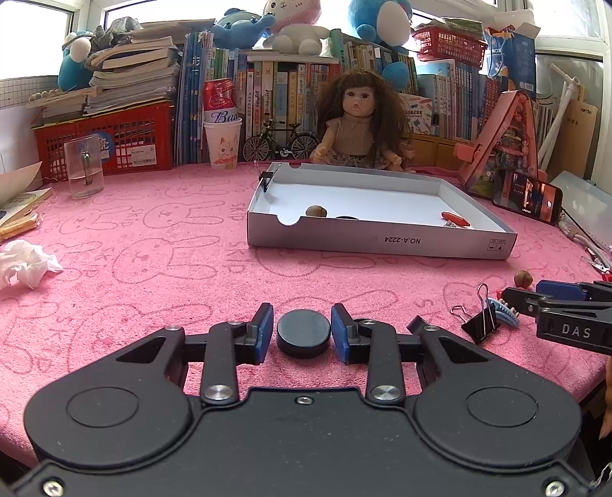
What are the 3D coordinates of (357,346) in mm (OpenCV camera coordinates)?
(19, 39, 98)

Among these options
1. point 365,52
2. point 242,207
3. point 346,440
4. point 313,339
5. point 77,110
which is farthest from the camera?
point 365,52

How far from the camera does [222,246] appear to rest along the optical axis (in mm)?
271

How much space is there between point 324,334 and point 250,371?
49 mm

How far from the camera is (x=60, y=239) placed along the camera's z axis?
0.256 metres

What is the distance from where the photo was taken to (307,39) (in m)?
0.548

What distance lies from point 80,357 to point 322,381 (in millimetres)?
156

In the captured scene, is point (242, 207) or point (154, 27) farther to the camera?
point (154, 27)

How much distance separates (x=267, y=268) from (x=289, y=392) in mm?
185

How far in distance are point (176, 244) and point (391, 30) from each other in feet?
2.329

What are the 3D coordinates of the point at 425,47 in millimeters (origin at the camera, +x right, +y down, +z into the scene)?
(343, -545, 615)

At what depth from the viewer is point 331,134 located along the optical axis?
0.553 metres

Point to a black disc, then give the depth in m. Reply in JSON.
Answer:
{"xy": [303, 333], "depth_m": 0.163}

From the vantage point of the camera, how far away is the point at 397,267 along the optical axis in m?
0.256

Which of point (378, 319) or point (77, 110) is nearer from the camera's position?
point (378, 319)

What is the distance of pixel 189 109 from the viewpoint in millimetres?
527

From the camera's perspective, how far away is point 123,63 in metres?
0.417

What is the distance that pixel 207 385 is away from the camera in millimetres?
62
